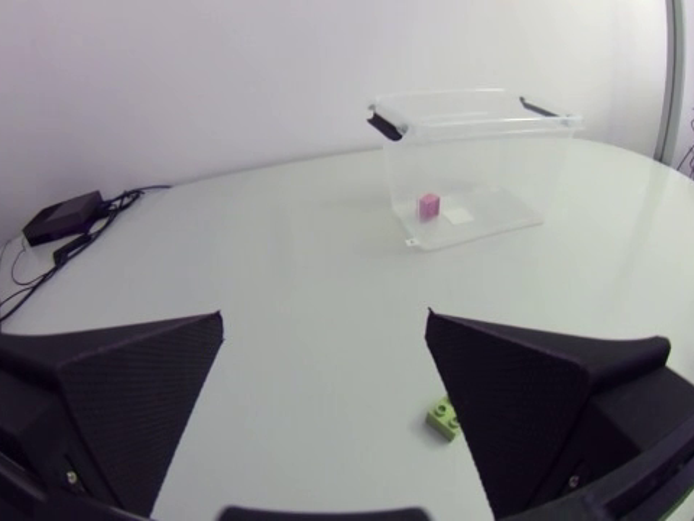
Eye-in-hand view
Q1. How much deeper does the surface at (354, 197) sit in the image than the surface at (579, 233)?
[A] 11.7 inches [B] 5.6 inches
A1. B

Q2. How much deeper does the surface at (75, 268) sit in the image than the surface at (407, 459)?
[A] 14.3 inches [B] 9.6 inches
A2. B

Q3. How much deeper does the surface at (528, 248) sit in the image than the surface at (331, 333)?
[A] 14.9 inches [B] 2.9 inches [C] 8.7 inches [D] 5.0 inches
A3. B

Q4. Estimate, in the real 3D scene, the distance from the surface at (528, 248) to the surface at (579, 233).
[A] 4.6 inches [B] 9.2 inches
A4. A

Q5. Estimate the camera's range to the surface at (234, 58).
[A] 6.1 inches [B] 11.6 inches [C] 3.2 inches [D] 22.2 inches
A5. D

Q6. Give an estimate of the distance between the surface at (75, 268) and the surface at (234, 58).
[A] 21.3 inches [B] 35.3 inches
A6. A

